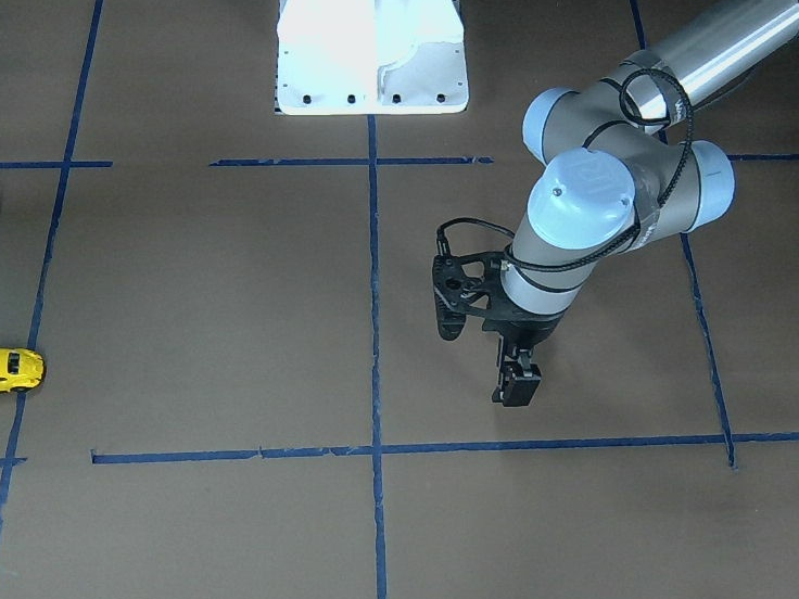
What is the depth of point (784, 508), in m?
0.826
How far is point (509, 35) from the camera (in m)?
1.101
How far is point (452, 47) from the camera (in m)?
1.064
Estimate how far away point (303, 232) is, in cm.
94.8
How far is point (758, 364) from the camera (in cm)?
89.6
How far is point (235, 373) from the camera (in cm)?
86.2
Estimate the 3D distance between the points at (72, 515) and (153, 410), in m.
0.137
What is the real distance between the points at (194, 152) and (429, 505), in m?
0.562
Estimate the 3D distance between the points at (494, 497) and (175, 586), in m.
0.345
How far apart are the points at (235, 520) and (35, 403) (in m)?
0.270
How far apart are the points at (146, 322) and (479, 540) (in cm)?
46.3
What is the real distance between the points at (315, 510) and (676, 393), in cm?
43.6
